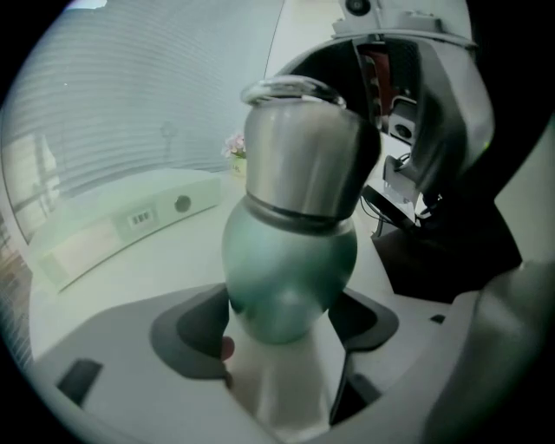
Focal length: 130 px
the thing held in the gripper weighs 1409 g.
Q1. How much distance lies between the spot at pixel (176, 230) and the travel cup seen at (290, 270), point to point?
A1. 0.20 m

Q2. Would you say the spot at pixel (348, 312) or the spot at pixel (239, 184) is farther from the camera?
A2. The spot at pixel (239, 184)

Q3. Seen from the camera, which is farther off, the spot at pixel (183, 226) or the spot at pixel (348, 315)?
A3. The spot at pixel (183, 226)

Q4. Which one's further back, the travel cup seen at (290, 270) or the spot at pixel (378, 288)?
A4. The spot at pixel (378, 288)

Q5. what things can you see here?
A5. a silver and green bottle-like thing, a pale box-like binder, pink flowers in a pot, window blinds and some black and grey equipment.

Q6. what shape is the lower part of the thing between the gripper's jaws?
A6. rounded, like a bulb

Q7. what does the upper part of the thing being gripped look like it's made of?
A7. shiny metal

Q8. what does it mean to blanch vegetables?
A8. boil briefly, then cool in ice water

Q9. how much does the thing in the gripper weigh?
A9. 1409 g

